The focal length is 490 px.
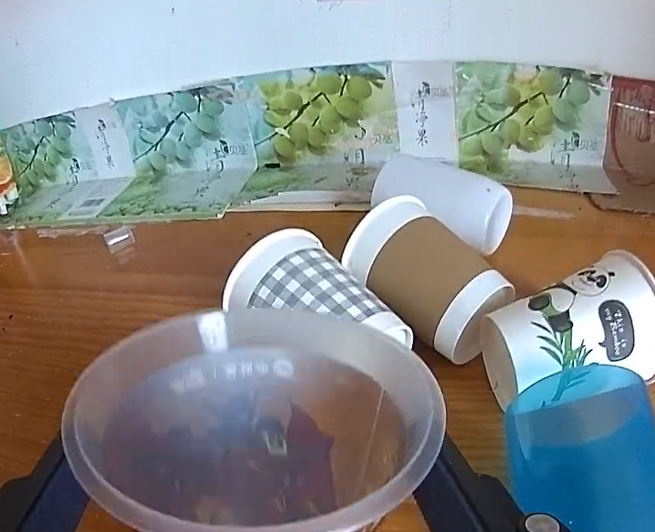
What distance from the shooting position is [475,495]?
82 mm

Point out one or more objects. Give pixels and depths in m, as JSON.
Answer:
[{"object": "brown-sleeved cup", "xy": [429, 286], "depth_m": 0.250}, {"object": "panda cup", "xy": [579, 319], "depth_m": 0.204}, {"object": "blue plastic cup", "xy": [592, 467], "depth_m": 0.152}, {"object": "white cup", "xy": [444, 204], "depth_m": 0.321}, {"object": "checked cup", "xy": [310, 289], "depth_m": 0.239}]

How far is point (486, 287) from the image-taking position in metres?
0.240

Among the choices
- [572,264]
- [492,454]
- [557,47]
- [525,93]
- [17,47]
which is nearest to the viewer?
[492,454]

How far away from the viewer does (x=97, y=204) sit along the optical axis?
50.6cm

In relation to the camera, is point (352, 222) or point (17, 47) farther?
point (17, 47)

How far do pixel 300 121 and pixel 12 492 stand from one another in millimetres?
458

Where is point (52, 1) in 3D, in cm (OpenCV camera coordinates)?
(-29.7, -30.9, 43.3)

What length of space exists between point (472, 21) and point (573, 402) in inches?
13.70

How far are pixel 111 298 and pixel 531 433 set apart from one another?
0.310 m

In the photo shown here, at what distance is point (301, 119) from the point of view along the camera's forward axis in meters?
0.485

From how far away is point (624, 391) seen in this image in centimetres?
17.4

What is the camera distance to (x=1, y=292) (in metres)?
0.385

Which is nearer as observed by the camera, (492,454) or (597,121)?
(492,454)

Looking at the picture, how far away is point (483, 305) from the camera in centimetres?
23.7

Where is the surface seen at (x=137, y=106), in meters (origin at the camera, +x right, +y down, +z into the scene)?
(-0.206, -0.182, 0.500)

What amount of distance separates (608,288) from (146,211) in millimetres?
418

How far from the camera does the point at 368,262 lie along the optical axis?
27.0 cm
